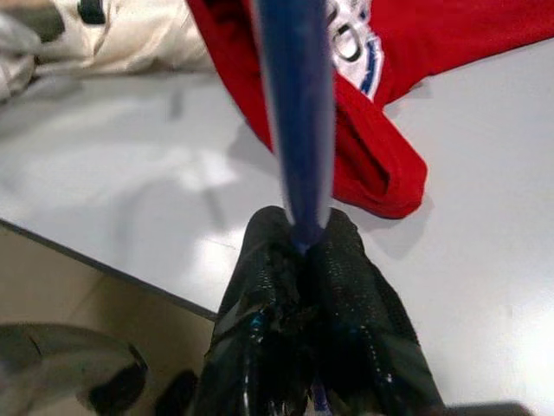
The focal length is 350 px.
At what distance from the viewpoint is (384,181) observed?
209 millimetres

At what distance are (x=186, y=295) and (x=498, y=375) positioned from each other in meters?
0.167

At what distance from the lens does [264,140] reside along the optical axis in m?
0.273

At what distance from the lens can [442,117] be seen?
0.286 metres

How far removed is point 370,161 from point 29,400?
44.7cm

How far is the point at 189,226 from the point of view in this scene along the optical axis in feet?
0.776

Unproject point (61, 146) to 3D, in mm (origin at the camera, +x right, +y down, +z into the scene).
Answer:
(-186, -50, 299)

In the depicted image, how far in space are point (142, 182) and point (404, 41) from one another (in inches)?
10.51

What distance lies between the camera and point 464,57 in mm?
329

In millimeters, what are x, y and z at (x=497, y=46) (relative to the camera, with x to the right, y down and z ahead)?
(214, -153, 336)

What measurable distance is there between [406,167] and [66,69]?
14.19 inches

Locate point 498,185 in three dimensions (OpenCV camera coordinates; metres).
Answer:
(0.151, -0.012, 0.237)

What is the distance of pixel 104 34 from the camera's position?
1.218 ft

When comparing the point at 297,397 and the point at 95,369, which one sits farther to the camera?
the point at 95,369

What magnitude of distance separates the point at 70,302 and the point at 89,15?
2.578ft

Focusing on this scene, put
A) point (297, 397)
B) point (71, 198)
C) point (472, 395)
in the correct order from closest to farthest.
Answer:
point (297, 397) < point (472, 395) < point (71, 198)

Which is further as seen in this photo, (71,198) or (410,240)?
(71,198)

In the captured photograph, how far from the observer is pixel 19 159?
29.3 cm

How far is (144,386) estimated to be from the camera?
24.37 inches

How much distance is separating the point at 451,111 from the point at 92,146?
1.002 ft

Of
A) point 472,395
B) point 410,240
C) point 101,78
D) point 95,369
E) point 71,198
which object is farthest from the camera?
point 95,369

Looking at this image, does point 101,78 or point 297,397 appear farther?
point 101,78

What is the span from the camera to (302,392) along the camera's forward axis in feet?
0.211
